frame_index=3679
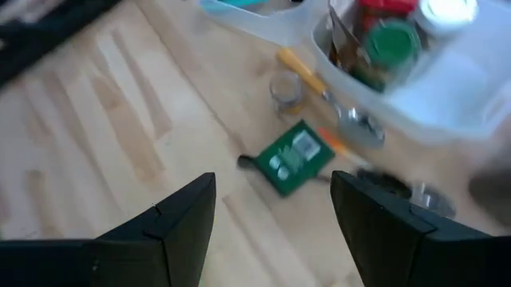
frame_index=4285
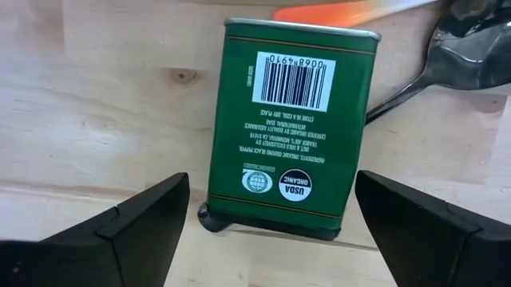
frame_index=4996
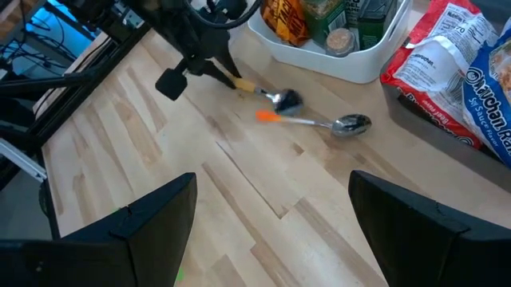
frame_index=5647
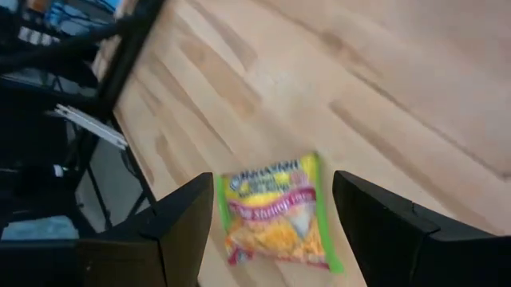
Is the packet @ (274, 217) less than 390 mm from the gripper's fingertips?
yes
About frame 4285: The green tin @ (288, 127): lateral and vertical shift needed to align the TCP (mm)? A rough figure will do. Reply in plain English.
It needs 3 mm to the right and 25 mm up.
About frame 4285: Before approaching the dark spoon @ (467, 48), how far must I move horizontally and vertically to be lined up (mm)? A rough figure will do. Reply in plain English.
Just 77 mm to the right and 55 mm up.
